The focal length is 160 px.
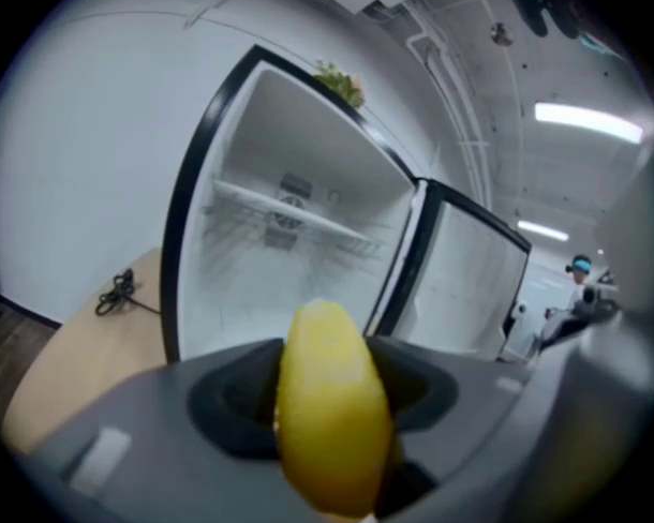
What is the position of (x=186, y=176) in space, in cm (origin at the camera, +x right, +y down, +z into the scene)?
(-13.4, -8.1, 11.3)

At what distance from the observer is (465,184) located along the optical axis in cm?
218.9

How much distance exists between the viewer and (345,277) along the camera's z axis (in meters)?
0.448

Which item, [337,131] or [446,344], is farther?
[446,344]

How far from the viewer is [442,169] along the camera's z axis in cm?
183.7

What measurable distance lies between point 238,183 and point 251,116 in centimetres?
14.4

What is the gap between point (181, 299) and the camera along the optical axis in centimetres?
14.1

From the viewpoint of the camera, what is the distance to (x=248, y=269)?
0.374 meters

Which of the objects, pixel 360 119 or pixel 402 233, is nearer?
pixel 360 119

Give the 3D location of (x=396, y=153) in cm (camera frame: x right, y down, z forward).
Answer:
(13.5, -20.8, 26.5)

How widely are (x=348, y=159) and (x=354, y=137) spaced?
74mm

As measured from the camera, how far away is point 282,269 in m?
0.432

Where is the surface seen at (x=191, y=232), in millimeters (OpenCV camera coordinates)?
(-137, -29, 133)

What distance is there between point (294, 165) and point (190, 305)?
1.178 ft

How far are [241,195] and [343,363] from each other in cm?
21.7

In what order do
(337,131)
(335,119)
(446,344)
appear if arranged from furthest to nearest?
(446,344) > (337,131) > (335,119)

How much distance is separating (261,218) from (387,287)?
1.104 ft

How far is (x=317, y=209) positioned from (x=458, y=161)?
125.17 inches

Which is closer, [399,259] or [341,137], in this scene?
[341,137]

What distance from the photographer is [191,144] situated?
0.105 metres

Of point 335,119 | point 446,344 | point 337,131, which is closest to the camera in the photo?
point 335,119

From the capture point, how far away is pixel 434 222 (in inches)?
12.09

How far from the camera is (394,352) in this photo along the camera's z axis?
0.068 metres
